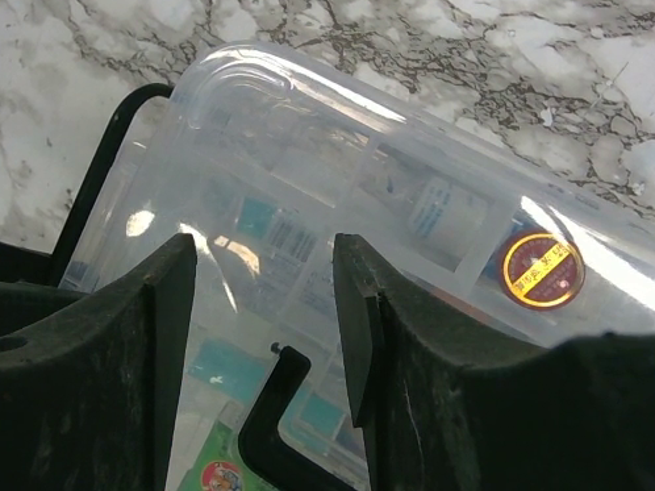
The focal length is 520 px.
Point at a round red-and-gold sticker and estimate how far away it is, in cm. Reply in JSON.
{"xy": [541, 266], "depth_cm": 14.4}
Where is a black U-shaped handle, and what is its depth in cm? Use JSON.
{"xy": [263, 448], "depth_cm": 16.0}
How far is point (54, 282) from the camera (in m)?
0.18
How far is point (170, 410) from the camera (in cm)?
11.4
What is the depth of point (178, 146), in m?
0.16
